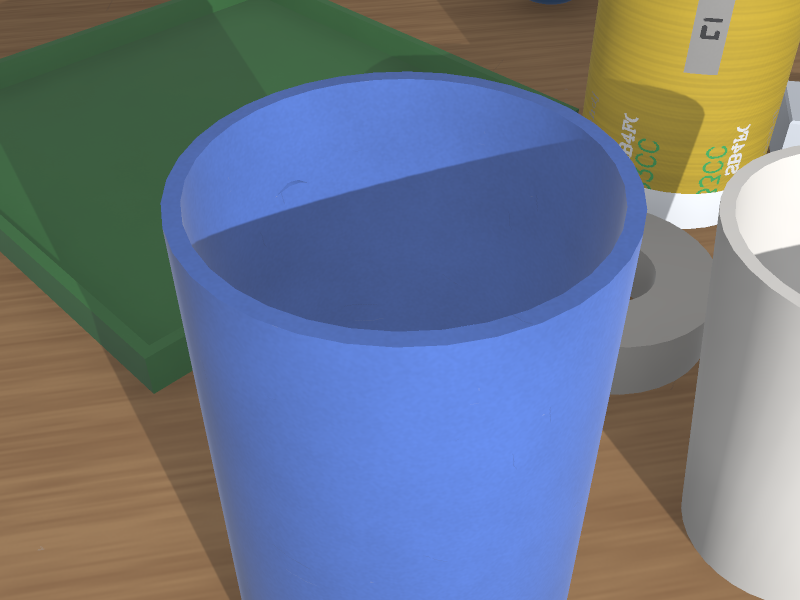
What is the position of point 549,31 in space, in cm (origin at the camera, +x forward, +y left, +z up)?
(45.3, -7.3, 13.2)

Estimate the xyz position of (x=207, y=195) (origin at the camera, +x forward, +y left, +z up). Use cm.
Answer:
(16.0, 3.3, 1.8)

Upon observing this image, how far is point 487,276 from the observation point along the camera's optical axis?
19.9cm

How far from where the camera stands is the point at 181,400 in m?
0.27

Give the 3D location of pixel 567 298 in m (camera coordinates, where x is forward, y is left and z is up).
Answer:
(0.126, -0.023, 0.000)

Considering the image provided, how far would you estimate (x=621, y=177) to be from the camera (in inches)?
5.84

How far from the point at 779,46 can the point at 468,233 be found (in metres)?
0.16

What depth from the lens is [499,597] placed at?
0.16 metres

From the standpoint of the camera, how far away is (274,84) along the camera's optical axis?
0.41 m

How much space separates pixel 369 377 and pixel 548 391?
1.09 inches

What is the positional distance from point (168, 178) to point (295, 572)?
0.233ft

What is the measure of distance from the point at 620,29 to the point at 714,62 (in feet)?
0.10

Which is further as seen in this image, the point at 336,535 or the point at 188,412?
the point at 188,412

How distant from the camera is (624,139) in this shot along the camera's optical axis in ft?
1.04

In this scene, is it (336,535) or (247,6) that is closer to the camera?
(336,535)

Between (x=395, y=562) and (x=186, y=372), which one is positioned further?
(x=186, y=372)

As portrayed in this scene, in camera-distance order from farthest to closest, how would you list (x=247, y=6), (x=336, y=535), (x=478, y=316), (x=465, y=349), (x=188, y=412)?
(x=247, y=6), (x=188, y=412), (x=478, y=316), (x=336, y=535), (x=465, y=349)

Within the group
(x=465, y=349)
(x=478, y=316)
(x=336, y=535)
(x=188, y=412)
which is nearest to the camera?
(x=465, y=349)

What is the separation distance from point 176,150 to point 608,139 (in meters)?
0.24

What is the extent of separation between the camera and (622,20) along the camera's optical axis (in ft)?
0.97

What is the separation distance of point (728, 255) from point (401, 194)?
0.215ft

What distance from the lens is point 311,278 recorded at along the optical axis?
198 millimetres

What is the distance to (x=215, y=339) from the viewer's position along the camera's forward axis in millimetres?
134
